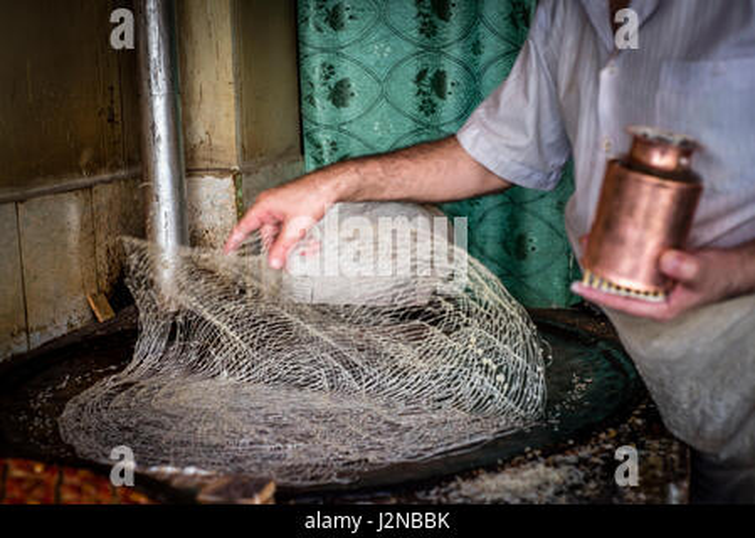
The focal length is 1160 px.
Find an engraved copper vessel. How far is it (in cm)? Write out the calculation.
Location: (643, 214)
Edge pixels: (616, 291), (670, 133)
Span in pixels = sqrt((670 - 616)**2 + (291 - 133)**2) = 167 px
True span ~ 17.5 cm
Depth = focal length * true span / span in pixels = 1160 * 17.5 / 167 = 121.6 cm
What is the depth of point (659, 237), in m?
1.22
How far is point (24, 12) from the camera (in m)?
1.81
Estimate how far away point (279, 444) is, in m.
1.51
